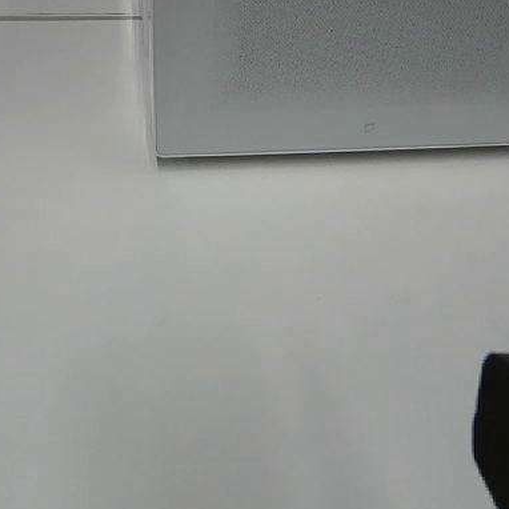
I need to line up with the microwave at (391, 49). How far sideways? 13.2cm right
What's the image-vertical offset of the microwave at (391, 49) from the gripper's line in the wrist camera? 2.7cm up
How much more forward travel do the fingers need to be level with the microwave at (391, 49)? 39.0cm
